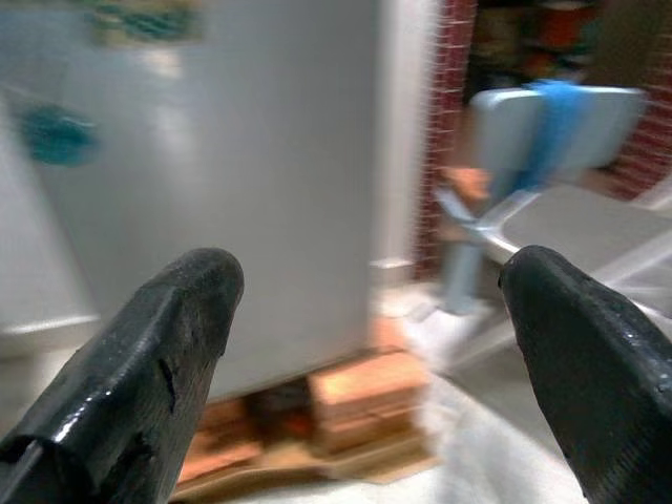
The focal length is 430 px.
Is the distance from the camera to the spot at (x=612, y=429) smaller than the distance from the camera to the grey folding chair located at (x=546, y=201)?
yes
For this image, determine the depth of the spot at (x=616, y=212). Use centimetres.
~89.3 cm
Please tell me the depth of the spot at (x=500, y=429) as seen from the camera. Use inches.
~35.6 in
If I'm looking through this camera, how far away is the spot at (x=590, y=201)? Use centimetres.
~93.4 cm
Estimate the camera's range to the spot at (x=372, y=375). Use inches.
~32.0 in
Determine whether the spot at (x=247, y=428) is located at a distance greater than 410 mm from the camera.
yes
